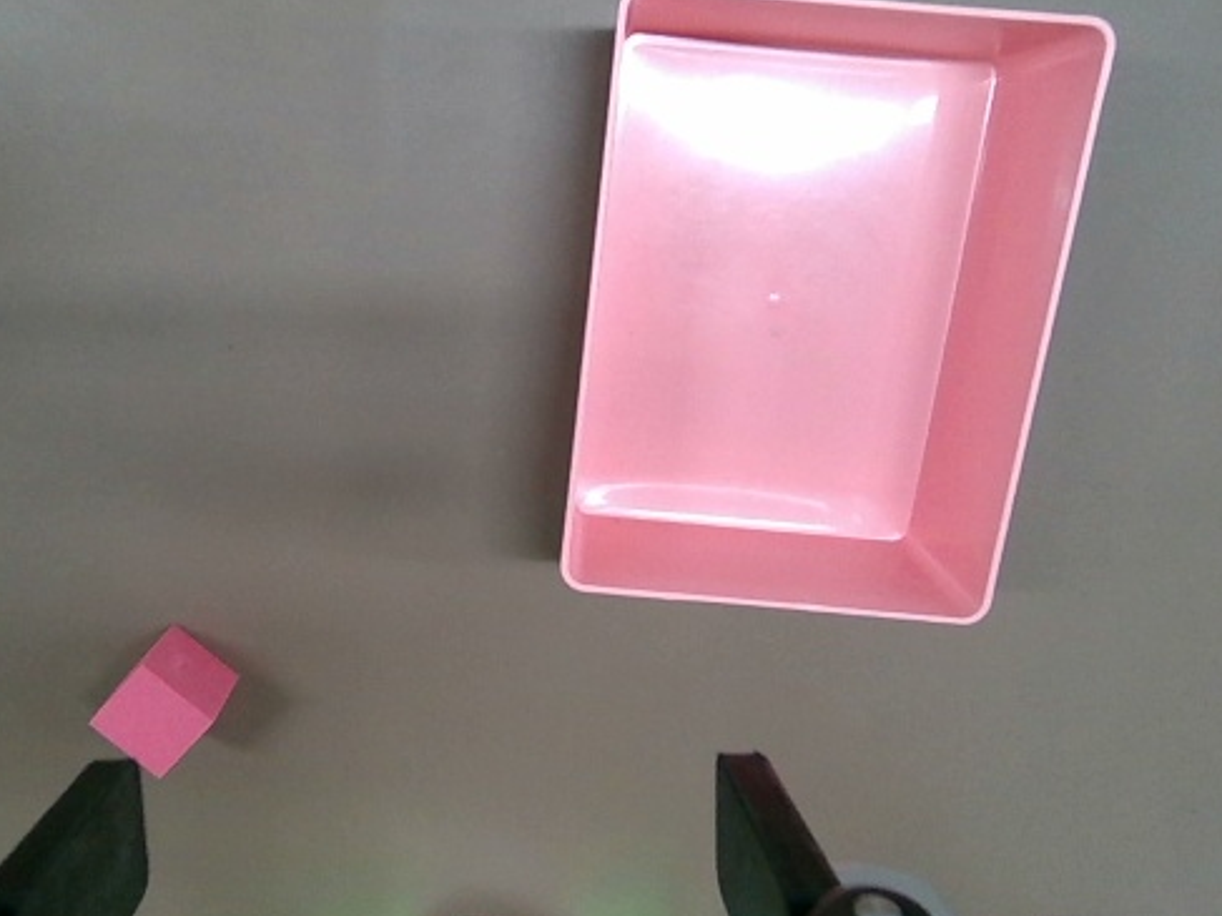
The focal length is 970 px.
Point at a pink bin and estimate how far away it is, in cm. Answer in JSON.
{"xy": [844, 179], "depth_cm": 58.0}
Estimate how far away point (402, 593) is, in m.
0.660
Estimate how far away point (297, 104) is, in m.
0.584
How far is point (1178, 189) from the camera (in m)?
0.573
